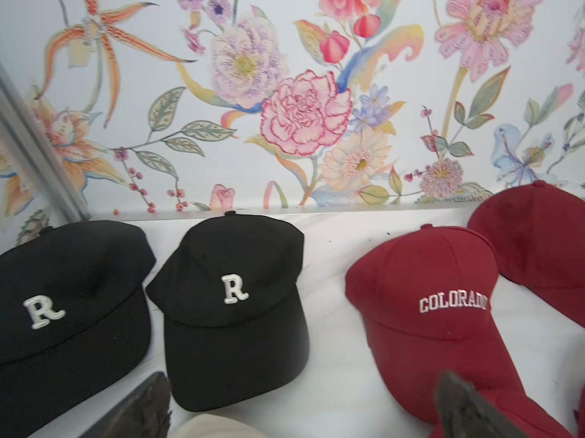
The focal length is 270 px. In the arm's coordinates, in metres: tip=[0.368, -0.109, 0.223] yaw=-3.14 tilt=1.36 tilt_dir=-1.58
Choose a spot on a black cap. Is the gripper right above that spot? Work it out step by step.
Black cap: pixel (57, 338)
Where the gripper would land: below the image
Error right in the image: about -0.261 m
Error up in the image: about 0.118 m
Image right, in the arm's axes = (cos(yaw), sin(yaw)) = (cos(-3.14), sin(-3.14)) = (-1.000, -0.002)
Image up, in the arm's axes = (-sin(yaw), cos(yaw)) = (0.002, -1.000)
Move = error right * image right + error up * image up = -0.261 * (-1.000, -0.002) + 0.118 * (0.002, -1.000) = (0.261, -0.117) m
Goal = tip + move = (0.368, -0.109) + (0.261, -0.117) = (0.629, -0.226) m
Distance to move = sqrt(0.261^2 + (-0.117)^2) = 0.286 m
Lined up (within 0.02 m)? 0.286 >= 0.02, so no
